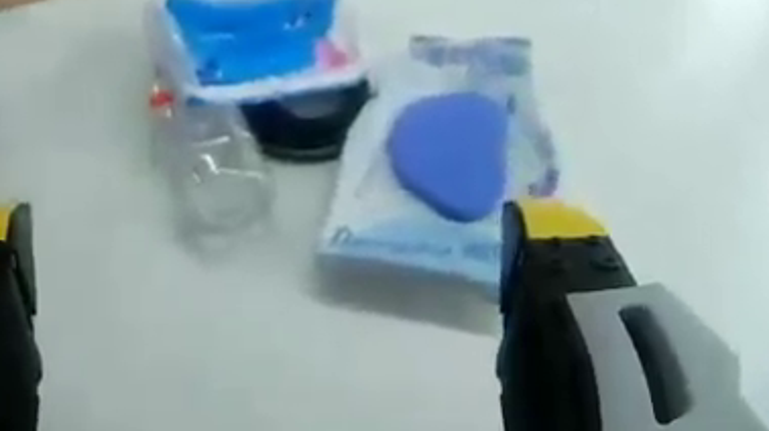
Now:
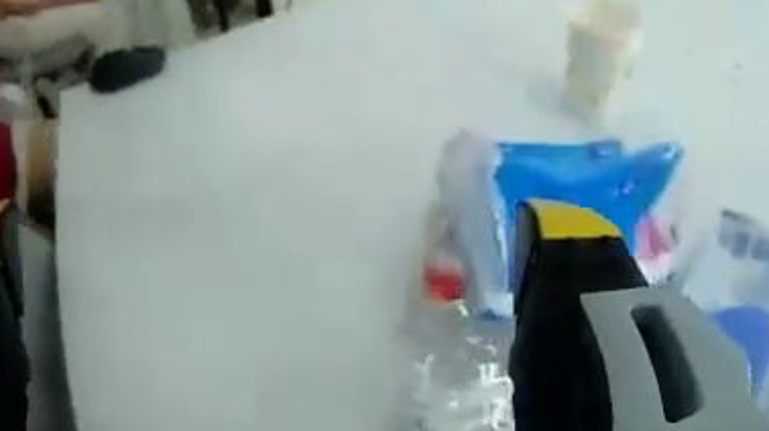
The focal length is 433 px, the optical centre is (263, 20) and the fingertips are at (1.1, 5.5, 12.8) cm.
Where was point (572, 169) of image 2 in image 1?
[238, 6]
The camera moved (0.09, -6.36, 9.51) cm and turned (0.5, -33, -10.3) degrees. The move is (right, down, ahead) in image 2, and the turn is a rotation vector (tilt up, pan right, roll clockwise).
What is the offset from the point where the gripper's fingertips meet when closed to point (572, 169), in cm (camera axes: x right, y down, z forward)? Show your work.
Same point in image 1: (238, 6)
Lens distortion: too large to triangulate
Depth by eye ~ 15.6 cm
Right of the camera ~ 14.5 cm
Down from the camera ~ 7.0 cm
Offset = (right, down, depth) - fingertips = (14.5, 7.0, 15.6) - (1.1, 5.5, 12.8) = (13.4, 1.5, 2.8) cm
Is that point where the fingertips would close? no
